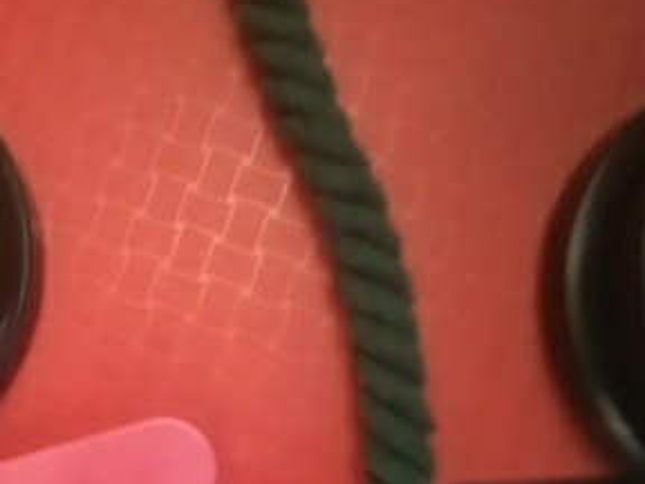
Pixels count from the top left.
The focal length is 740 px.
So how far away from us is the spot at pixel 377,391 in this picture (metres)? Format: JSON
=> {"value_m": 0.135}
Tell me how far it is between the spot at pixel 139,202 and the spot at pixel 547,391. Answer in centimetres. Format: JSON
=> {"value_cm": 8.6}
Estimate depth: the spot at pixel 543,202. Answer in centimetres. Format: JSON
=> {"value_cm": 15.7}
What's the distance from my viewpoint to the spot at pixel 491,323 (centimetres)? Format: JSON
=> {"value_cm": 15.0}
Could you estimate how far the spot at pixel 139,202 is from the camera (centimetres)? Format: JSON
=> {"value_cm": 14.6}
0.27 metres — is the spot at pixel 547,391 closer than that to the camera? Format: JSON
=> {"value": true}
